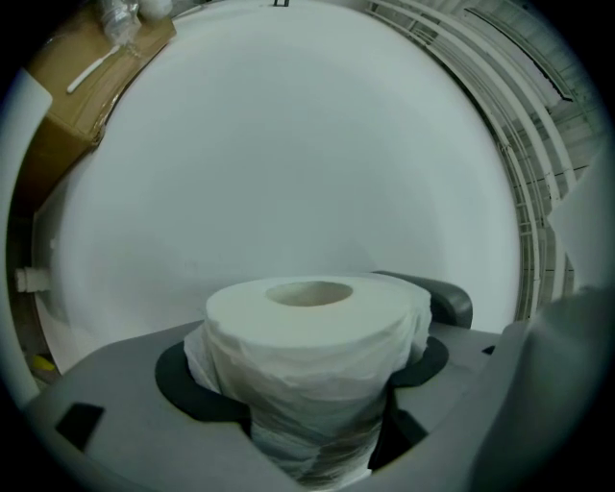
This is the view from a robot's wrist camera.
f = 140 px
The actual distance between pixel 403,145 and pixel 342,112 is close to 4.9 inches.
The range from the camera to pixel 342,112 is 7.3 inches.
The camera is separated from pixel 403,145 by 8.2 inches.
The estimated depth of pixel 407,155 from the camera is 8.3 inches.
